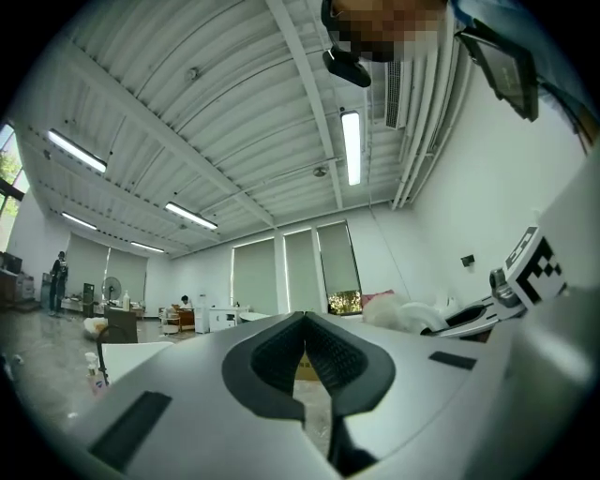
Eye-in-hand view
1. Find the distance between point column 367, row 260 and the camera.
approximately 279 centimetres
2. Tell me how far into the scene point column 256, row 247 sits, measured from the camera.
approximately 385 centimetres
3. Point column 375, row 269 is how far from the camera?
approximately 269 centimetres
4. For point column 396, row 207 and point column 284, row 160, which is farther from the camera?
point column 396, row 207
5. From the camera, how far is point column 195, row 191?
approximately 219 centimetres
6. From where this photo was taken, how far away is point column 336, row 222?
approximately 331 centimetres
7. Checking: how far is point column 256, row 247 from point column 284, row 160?
approximately 256 centimetres
